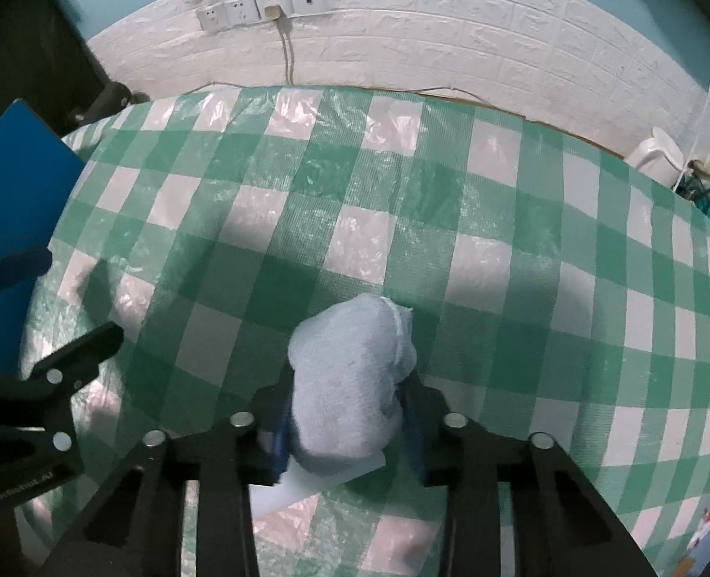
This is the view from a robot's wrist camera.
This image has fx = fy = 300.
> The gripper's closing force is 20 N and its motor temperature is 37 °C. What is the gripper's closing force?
The gripper's closing force is 20 N.
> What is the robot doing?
The gripper is holding a bundled piece of cloth above or on a table.
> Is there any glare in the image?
Yes, light reflects off the shiny surface in several patches.
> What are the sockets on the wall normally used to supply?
Electricity
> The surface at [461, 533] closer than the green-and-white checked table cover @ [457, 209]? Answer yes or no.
Yes.
